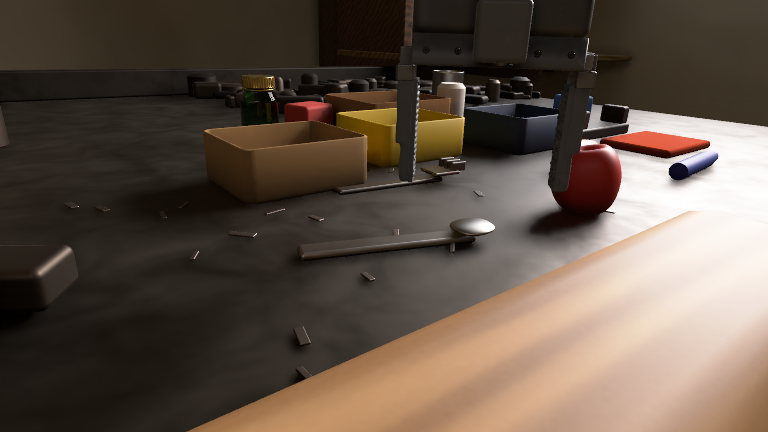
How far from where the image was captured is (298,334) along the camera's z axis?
0.24 m

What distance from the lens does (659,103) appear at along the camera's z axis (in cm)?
216.9

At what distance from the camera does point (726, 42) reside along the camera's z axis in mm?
1930

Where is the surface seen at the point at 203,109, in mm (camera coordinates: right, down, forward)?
(-352, -208, 942)

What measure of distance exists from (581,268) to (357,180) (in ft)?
1.12

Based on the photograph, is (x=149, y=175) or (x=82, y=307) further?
(x=149, y=175)

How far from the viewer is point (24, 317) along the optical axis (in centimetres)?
24.8

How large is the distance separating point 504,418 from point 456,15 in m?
0.27

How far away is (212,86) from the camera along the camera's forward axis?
41.73 inches

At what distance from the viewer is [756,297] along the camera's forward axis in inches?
5.33

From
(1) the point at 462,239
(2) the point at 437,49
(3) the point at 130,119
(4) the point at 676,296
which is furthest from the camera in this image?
(3) the point at 130,119

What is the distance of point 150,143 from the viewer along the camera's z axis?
64.3 centimetres

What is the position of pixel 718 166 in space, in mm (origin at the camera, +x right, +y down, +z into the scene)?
(425, -63, 614)

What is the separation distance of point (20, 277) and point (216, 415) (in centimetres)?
13.2

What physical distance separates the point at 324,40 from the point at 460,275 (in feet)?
5.41

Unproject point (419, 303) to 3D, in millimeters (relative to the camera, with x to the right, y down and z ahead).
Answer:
(20, 49, 273)

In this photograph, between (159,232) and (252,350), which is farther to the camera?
(159,232)

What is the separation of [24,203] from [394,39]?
1240 mm

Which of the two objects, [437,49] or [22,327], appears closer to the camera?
[22,327]

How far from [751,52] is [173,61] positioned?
2125mm

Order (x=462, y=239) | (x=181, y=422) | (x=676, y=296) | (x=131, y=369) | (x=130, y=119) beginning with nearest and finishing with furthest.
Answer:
(x=676, y=296) → (x=181, y=422) → (x=131, y=369) → (x=462, y=239) → (x=130, y=119)

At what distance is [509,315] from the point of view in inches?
4.83

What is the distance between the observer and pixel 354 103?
0.70 metres
